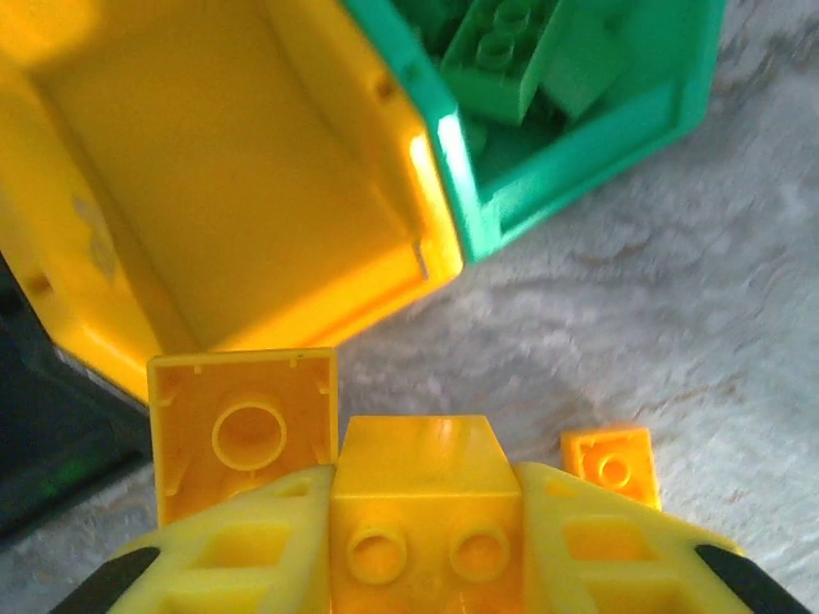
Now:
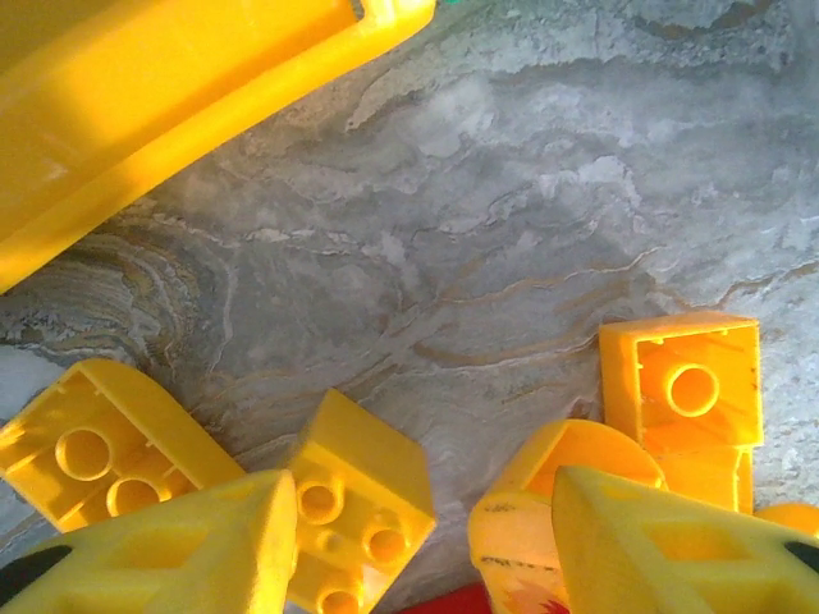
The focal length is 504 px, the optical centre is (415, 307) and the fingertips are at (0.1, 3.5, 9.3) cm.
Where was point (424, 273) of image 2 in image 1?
[453, 401]
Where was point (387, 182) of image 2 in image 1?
[430, 347]
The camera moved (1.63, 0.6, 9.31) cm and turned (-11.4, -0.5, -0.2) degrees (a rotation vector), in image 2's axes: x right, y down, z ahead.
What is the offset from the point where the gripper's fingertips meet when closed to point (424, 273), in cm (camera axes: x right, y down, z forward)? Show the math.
Match in image 1: (453, 401)
Lens distortion: small
Corrected for the turn = (453, 401) rotated by (11.4, 0.5, 0.2) degrees = (457, 300)
Disparity in x = 457 - 424 = 33 px
Pixels from centre = 457 - 415 = 42 px
Depth = (focal length × move right - pixels from centre × move ahead) / disparity = (504 × 1.63 - 42 × 9.31) / 33 = (821.52 - 391.02) / 33 = 430.5 / 33 = 13.0 cm
Right of the camera = (x - centre x) × depth / focal length = (424 - 415) × 13.0 / 504 = 0.2 cm
Down from the camera = (y - centre y) × depth / focal length = (273 - 307) × 13.0 / 504 = -0.9 cm
Offset = (right, down, depth) - fingertips = (0.2, -0.9, 13.0) - (0.1, 3.5, 9.3) = (0.1, -4.4, 3.7) cm
Between the fingers? no
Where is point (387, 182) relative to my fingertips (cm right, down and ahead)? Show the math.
Match in image 1: (430, 347)
Lens distortion: small
Corrected for the turn = (430, 347) rotated by (11.4, 0.5, 0.2) degrees = (435, 246)
Disparity in y = 246 - 182 = 64 px
Pixels from centre = 246 - 307 = -61 px
Depth = (focal length × move down - pixels from centre × move ahead) / disparity = (504 × 0.6 - (-61) × 9.31) / 64 = (302.4 - (-567.91)) / 64 = 870.31 / 64 = 13.6 cm
Right of the camera = (x - centre x) × depth / focal length = (387 - 415) × 13.6 / 504 = -0.8 cm
Down from the camera = (y - centre y) × depth / focal length = (182 - 307) × 13.6 / 504 = -3.4 cm
Offset = (right, down, depth) - fingertips = (-0.8, -3.4, 13.6) - (0.1, 3.5, 9.3) = (-0.9, -6.9, 4.3) cm
Between the fingers? no
